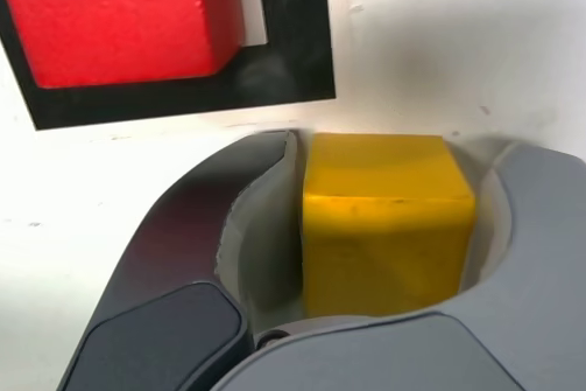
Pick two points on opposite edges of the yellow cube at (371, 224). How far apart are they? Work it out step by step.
Real size ≈ 3.9 cm
Endpoints: (303, 224), (473, 224)
Size in pixels = 473 − 303 = 170 px
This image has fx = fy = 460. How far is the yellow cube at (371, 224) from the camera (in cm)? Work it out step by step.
Depth = focal length × real size / size in pixels = 460 × 3.9 / 170 = 10.6 cm
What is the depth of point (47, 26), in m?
0.091
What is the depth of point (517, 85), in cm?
12.9
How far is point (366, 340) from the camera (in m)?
0.060
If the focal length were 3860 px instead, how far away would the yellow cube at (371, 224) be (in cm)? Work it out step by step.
Depth = focal length × real size / size in pixels = 3860 × 3.9 / 170 = 88.6 cm
